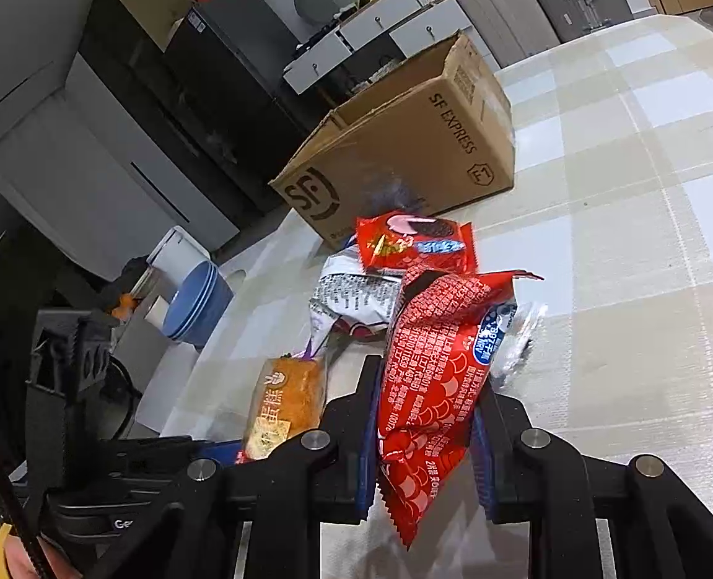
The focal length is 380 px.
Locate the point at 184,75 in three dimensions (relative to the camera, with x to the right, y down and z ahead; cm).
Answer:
(-124.2, -141.4, 210.6)

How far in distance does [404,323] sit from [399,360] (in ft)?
0.033

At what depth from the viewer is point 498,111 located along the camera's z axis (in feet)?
0.996

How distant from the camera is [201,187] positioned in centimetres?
306.0

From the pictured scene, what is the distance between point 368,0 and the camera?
1.490 m

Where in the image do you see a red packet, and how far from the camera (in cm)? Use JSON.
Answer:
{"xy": [436, 366], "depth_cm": 9.7}

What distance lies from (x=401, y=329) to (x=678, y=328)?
0.127 metres

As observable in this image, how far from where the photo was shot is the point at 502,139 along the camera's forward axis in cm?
28.3

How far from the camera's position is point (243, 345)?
0.435 meters

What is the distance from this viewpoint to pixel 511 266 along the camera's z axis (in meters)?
0.223

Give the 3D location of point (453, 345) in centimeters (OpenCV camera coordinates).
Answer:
(2.5, 1.5, 9.8)

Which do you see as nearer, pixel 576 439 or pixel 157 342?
pixel 576 439

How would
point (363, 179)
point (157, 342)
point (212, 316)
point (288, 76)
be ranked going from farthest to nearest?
point (288, 76), point (157, 342), point (212, 316), point (363, 179)

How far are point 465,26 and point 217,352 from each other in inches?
65.12

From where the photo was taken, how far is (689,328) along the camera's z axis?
0.116 m

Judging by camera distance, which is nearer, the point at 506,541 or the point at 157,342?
the point at 506,541

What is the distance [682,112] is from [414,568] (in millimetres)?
349

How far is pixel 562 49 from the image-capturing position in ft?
1.359
